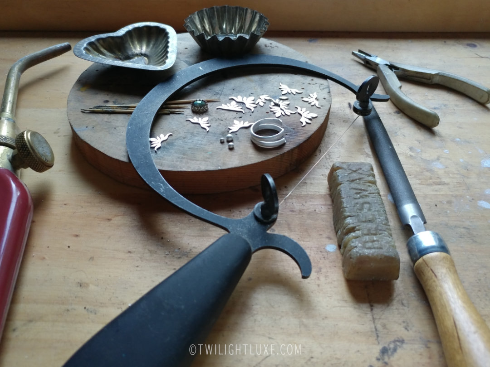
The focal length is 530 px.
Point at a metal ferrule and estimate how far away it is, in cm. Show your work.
Location: (425, 244)
Endpoints: (407, 248), (445, 242)
Size in pixels = sqrt((445 - 407)^2 + (248 - 242)^2) = 38 px
Real size ≈ 2.0 cm
Distance from the camera = focal length * real size / size in pixels = 530 * 2.0 / 38 = 27.9 cm
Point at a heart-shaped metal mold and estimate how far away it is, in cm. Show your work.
Location: (133, 47)
Endpoints: (73, 50), (176, 45)
Size in pixels = sqrt((176 - 73)^2 + (50 - 45)^2) = 103 px
Real size ≈ 7.7 cm
Distance from the camera = focal length * real size / size in pixels = 530 * 7.7 / 103 = 39.6 cm
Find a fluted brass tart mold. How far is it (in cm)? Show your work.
Location: (227, 30)
Endpoints: (185, 29), (266, 30)
Size in pixels = sqrt((266 - 185)^2 + (30 - 29)^2) = 81 px
Real size ≈ 6.2 cm
Distance from the camera = focal length * real size / size in pixels = 530 * 6.2 / 81 = 40.6 cm
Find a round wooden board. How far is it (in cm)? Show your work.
Location: (190, 139)
Endpoints: (71, 123), (327, 121)
Size in pixels = sqrt((327 - 71)^2 + (123 - 121)^2) = 256 px
Real size ≈ 16.4 cm
Distance from the camera = focal length * real size / size in pixels = 530 * 16.4 / 256 = 34.0 cm
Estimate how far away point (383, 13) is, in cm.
47.2
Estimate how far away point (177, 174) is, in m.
0.31
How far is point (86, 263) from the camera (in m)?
0.29
